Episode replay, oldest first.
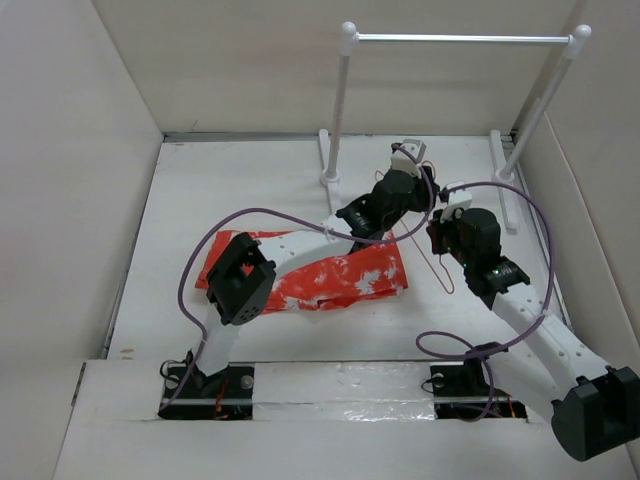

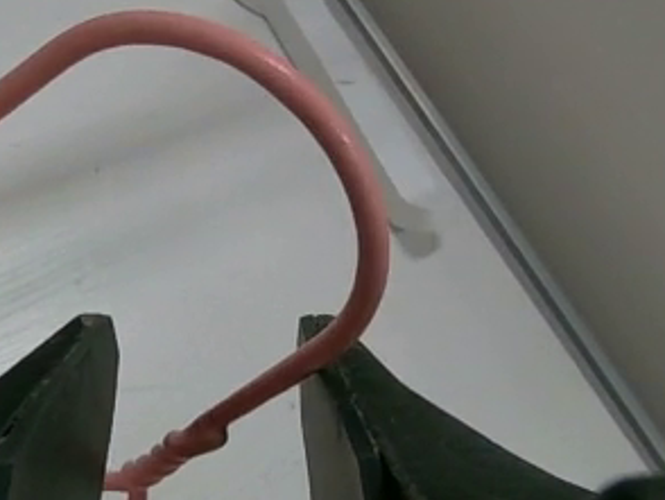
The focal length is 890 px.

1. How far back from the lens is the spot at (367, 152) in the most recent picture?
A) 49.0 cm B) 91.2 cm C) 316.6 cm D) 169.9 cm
A
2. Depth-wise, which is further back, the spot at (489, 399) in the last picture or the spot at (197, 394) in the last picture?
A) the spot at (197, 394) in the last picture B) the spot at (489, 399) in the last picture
B
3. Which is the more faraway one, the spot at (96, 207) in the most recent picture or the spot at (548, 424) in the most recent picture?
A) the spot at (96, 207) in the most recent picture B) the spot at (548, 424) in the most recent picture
B
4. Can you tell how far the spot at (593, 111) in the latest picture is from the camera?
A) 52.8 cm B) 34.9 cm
A
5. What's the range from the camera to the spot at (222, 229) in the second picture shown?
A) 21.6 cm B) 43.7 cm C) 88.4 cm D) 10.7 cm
B
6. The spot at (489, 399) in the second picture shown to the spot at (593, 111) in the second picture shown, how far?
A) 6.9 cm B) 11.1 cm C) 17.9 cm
C
